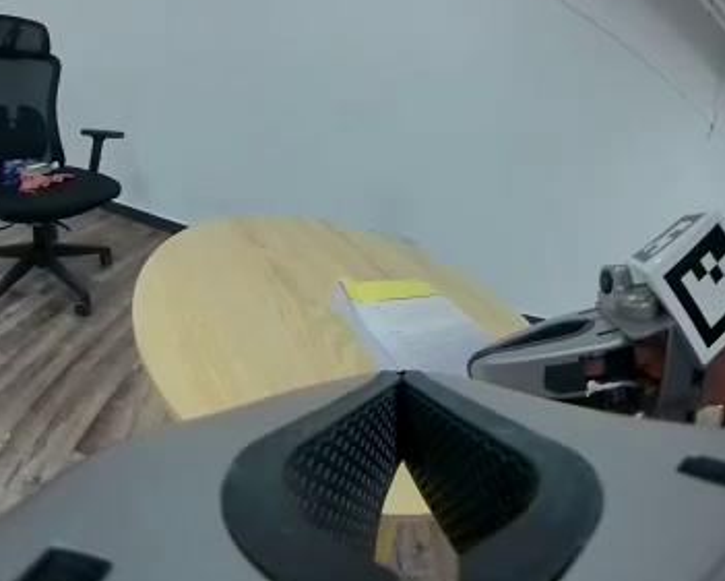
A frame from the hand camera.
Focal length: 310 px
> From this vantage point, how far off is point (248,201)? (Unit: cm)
Approx. 172.5 centimeters.
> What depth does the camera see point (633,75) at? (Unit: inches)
Approx. 52.3 inches.
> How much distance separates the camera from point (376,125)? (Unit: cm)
Approx. 152.8 centimeters.
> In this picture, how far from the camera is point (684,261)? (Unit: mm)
Approx. 118 millimeters.
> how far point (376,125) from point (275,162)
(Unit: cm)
Approx. 60.2 centimeters.
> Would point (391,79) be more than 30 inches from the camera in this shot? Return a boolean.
True
